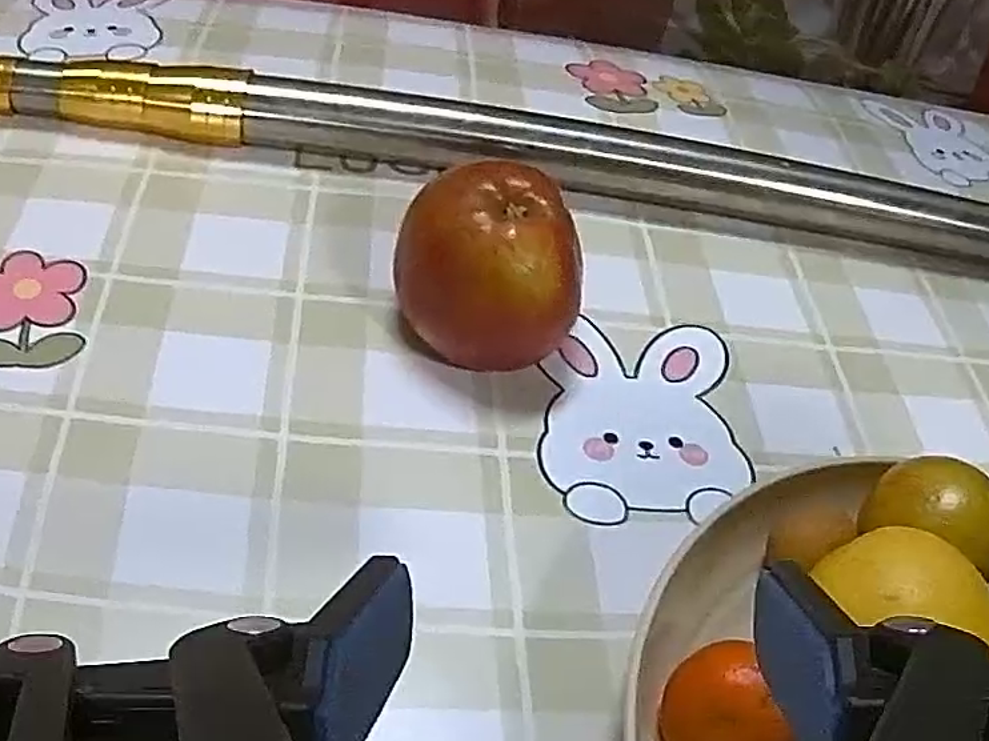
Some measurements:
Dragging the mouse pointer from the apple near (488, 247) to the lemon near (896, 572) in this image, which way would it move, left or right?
right

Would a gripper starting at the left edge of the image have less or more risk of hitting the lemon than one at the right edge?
less

